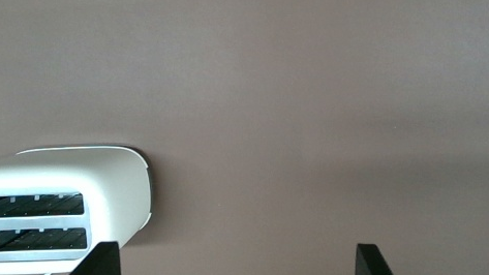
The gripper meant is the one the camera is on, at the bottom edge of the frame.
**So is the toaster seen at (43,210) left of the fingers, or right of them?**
Left.

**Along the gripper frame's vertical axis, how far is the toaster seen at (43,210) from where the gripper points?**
Down by 80 mm.

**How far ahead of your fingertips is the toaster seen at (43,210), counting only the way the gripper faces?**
312 mm.

